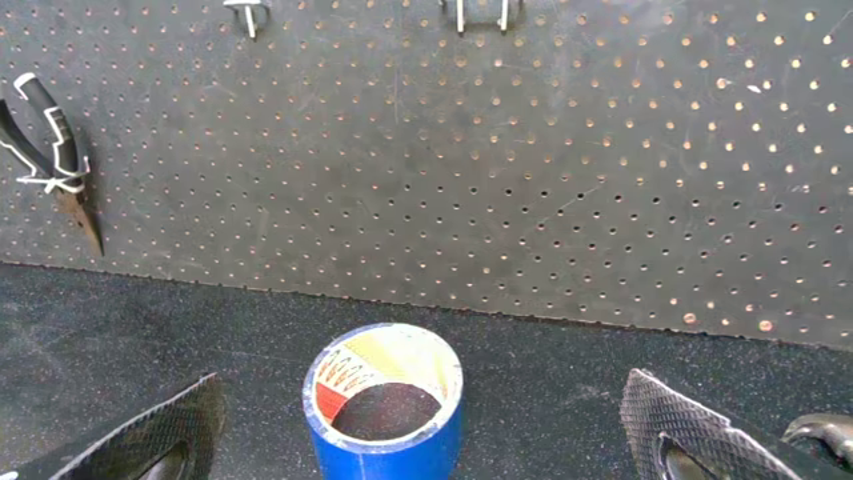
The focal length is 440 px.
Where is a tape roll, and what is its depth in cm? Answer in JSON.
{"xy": [383, 379], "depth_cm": 30.1}
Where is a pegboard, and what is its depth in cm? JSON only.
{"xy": [581, 167], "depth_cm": 30.8}
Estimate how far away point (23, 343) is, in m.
0.353
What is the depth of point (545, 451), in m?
0.256
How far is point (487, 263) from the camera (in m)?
0.352
